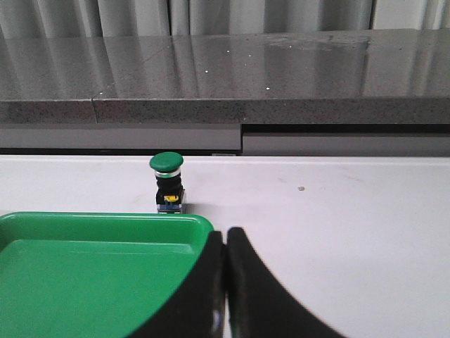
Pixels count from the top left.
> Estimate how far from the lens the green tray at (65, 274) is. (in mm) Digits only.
347
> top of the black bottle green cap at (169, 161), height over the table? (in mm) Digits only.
77
